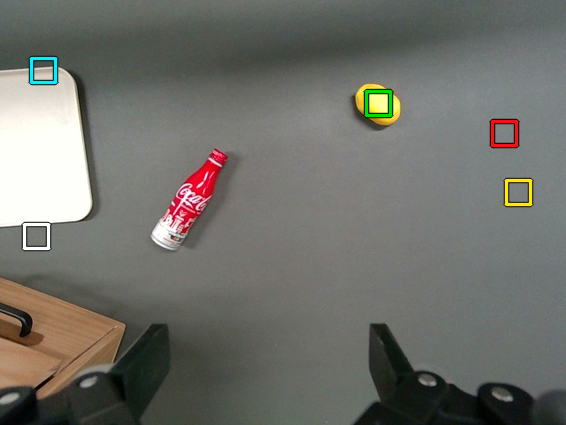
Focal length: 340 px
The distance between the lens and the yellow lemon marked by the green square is twenty-three inches.
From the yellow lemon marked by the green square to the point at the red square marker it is ten inches.
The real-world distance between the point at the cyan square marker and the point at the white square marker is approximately twelve inches.
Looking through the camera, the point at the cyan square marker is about twenty-three inches away.
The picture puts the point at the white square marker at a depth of twenty-five inches.
